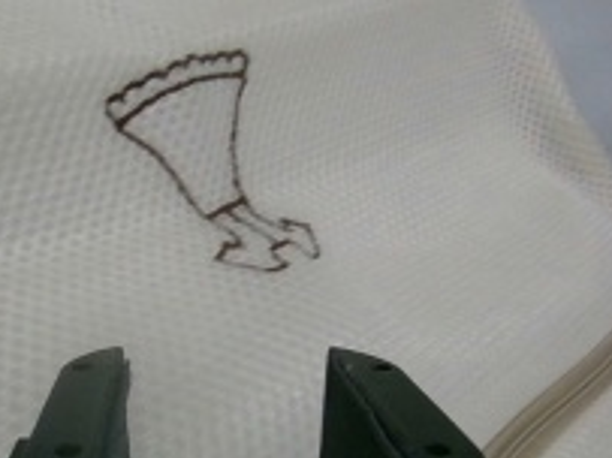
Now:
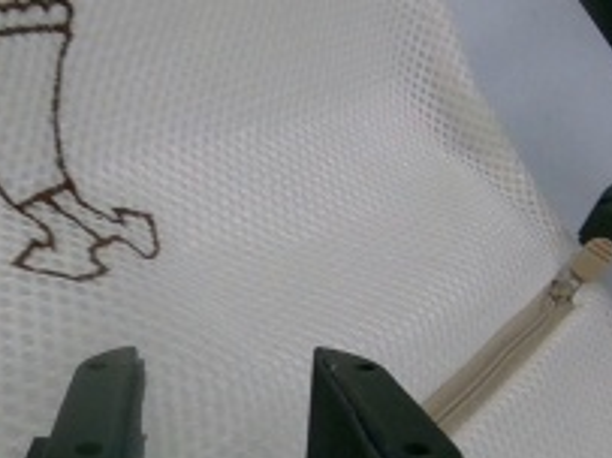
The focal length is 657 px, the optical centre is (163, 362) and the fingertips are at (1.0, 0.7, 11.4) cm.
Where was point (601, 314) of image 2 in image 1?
out of view
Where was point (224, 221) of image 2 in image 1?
[367, 230]
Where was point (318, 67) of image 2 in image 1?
[433, 97]
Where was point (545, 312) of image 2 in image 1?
out of view
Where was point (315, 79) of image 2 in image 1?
[431, 108]
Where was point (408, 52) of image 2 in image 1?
[512, 86]
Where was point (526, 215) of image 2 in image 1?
out of view
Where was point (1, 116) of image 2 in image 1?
[197, 144]
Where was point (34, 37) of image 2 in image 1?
[220, 82]
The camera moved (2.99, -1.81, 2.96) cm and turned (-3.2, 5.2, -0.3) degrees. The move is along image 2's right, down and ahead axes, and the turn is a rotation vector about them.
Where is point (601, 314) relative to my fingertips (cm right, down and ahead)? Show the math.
Same point in image 1: out of view, so can't triangulate
Depth by eye ≈ 26.8 cm
Right of the camera ≈ 18.1 cm
Down from the camera ≈ -2.0 cm
Offset = (right, down, depth) - fingertips = (18.1, -2.0, 26.8) - (1.0, 0.7, 11.4) = (17.1, -2.7, 15.4) cm
Would closing now pinch that exact spot? no
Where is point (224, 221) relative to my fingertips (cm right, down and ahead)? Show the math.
Same point in image 1: (367, 230)
Lens distortion: small
Without the rotation = (367, 230) rotated by (3.2, -5.2, 0.3) degrees = (306, 196)
Disparity in x = 306 - 224 = 82 px
Pixels from centre = 306 - 163 = 143 px
Depth = (focal length * move right - pixels from centre * move ahead) / disparity = (657 * 2.99 - 143 * 2.96) / 82 = (1964.43 - 423.28) / 82 = 1541.15 / 82 = 18.8 cm
Right of the camera = (x - centre x) * depth / focal length = (224 - 163) * 18.8 / 657 = 1.7 cm
Down from the camera = (y - centre y) * depth / focal length = (221 - 362) * 18.8 / 657 = -4.0 cm
Offset = (right, down, depth) - fingertips = (1.7, -4.0, 18.8) - (1.0, 0.7, 11.4) = (0.7, -4.7, 7.4) cm
Would closing now pinch that exact spot? no
